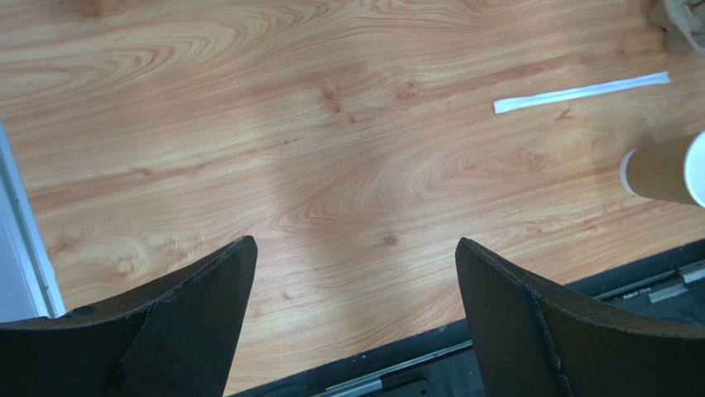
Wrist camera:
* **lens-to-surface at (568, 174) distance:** 43.7 centimeters
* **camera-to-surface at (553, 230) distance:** 43.7 centimeters
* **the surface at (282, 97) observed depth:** 38.5 centimeters
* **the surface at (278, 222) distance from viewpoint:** 39.0 centimeters
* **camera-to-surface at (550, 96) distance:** 42.8 centimeters
